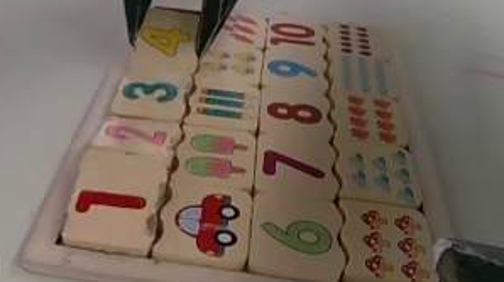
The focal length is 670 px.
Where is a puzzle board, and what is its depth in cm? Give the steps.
Position in the image: (256, 173)
Endpoints: (78, 130), (439, 186)
Apparent span = sqrt((439 - 78)**2 + (186 - 130)**2) = 365 px
Actual span ~ 13.2 cm
Depth = focal length * actual span / apparent span = 670 * 13.2 / 365 = 24.2 cm
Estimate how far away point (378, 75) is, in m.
0.293
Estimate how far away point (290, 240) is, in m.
0.206
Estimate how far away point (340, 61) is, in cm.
30.1
